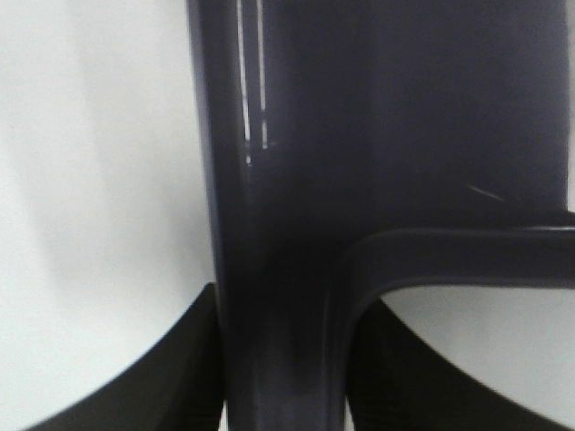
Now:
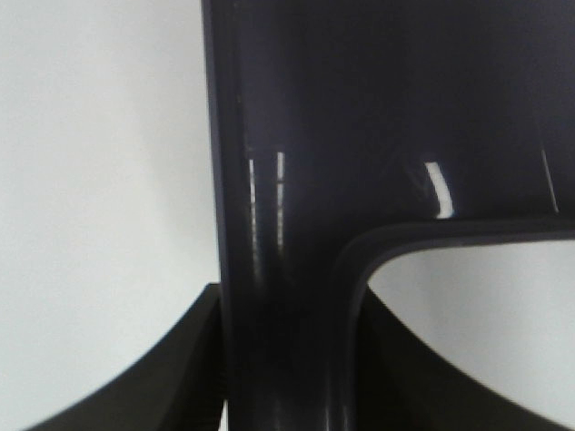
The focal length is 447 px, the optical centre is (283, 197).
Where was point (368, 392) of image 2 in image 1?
on the gripper
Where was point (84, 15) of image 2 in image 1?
out of view
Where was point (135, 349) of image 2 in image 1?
[15, 404]
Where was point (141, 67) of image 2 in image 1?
out of view
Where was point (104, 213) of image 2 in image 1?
out of view
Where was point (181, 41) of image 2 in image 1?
out of view
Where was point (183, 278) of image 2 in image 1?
[81, 319]
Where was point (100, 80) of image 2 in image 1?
out of view
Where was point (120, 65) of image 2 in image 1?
out of view
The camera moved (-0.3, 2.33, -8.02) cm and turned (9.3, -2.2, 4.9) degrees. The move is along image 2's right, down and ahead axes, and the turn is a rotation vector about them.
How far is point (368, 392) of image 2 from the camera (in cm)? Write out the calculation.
Same point in image 1: it moves with the camera, so can't triangulate
Depth by eye ≈ 9.4 cm
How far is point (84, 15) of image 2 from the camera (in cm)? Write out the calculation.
Same point in image 1: out of view, so can't triangulate
Depth by eye ≈ 18.3 cm
